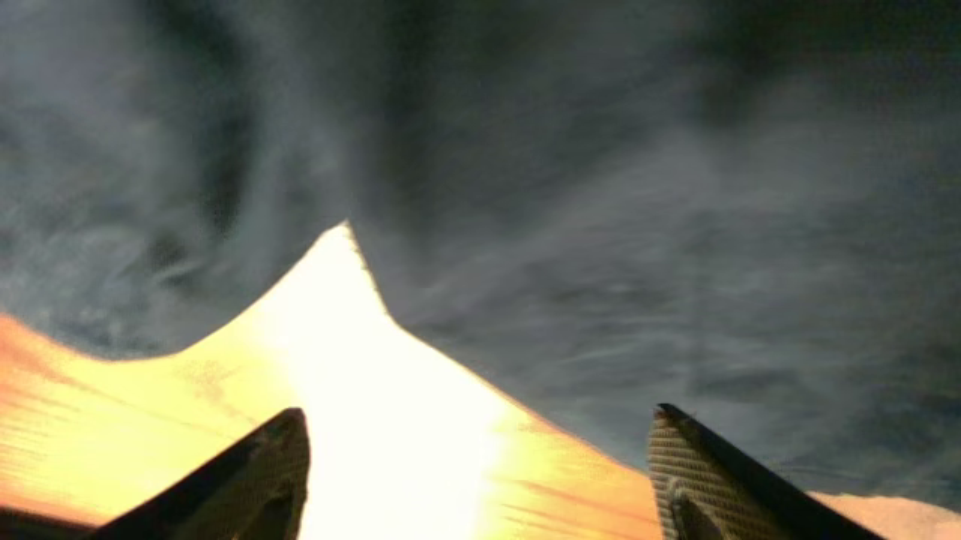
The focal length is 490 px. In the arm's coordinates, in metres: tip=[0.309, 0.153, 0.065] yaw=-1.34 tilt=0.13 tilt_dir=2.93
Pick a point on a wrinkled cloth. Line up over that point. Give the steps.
Wrinkled cloth: pixel (638, 180)
Spot straight below the gripper: (490, 253)
Gap right in the picture ≈ 0.043 m
Gap up in the picture ≈ 0.026 m
Picture right, in the arm's axes = (cos(yaw), sin(yaw)) = (cos(-1.34), sin(-1.34)) = (0.229, -0.973)
Picture up, in the arm's axes = (-sin(yaw), cos(yaw)) = (0.973, 0.229)
Move = gap right · picture right + gap up · picture up = 0.043 · (0.229, -0.973) + 0.026 · (0.973, 0.229) = (0.035, -0.036) m
Target = tip + move = (0.309, 0.153) + (0.035, -0.036) = (0.344, 0.117) m
Distance to move = √(0.035² + (-0.036)²) = 0.050 m
Lined up before the move (within 0.02 m)? 0.050 ≥ 0.02, so no
